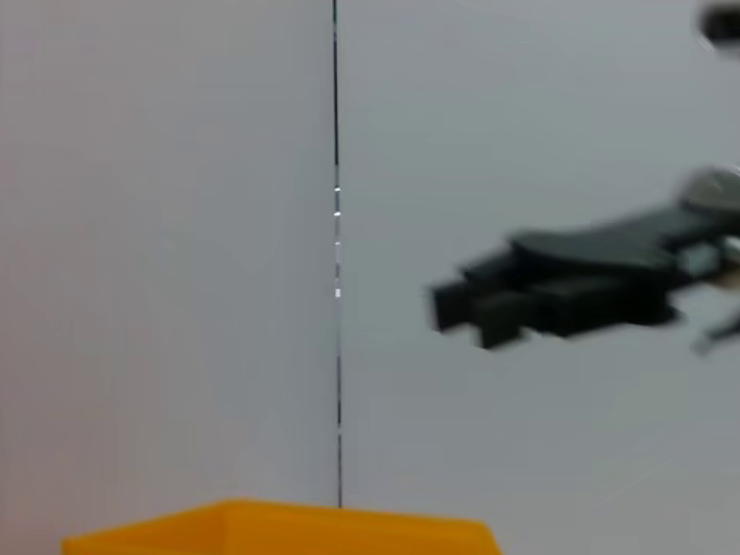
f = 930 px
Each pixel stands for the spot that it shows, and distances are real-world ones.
The distance of the point at (422, 177) from the point at (577, 122) is about 15.5 cm.
Measured in 3D, the distance from the point at (539, 145) to the point at (640, 209) is 11.0 cm.
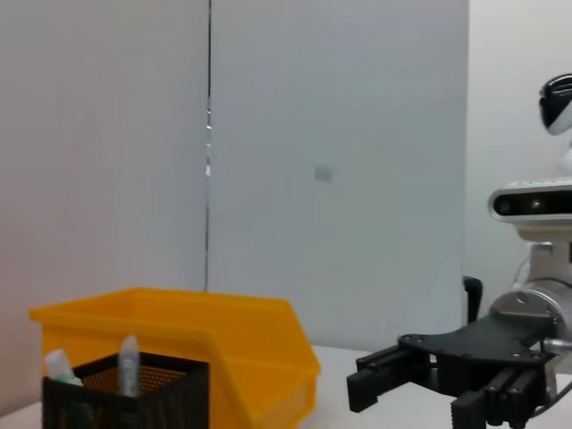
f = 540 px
The distance of the point at (567, 34) from the point at (300, 75) is about 183.2 cm.
Measured in 3D, the distance from the point at (520, 415) to the point at (237, 101) is 72.5 cm.
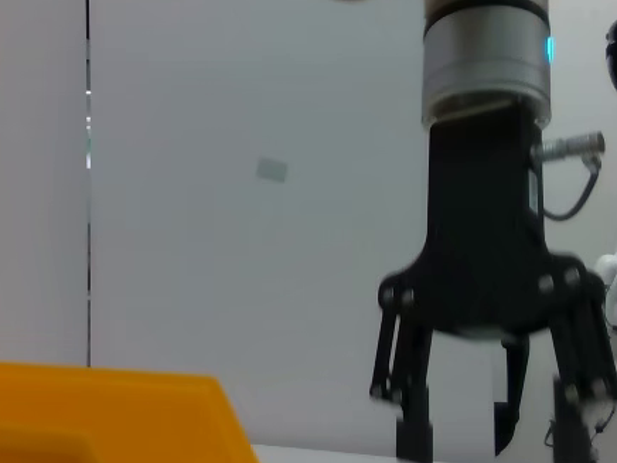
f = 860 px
The distance of the point at (331, 19) from the point at (367, 156) is about 13.6 cm.
Measured in 3D, the distance from the point at (239, 38) to the point at (590, 82) is 172.5 cm.
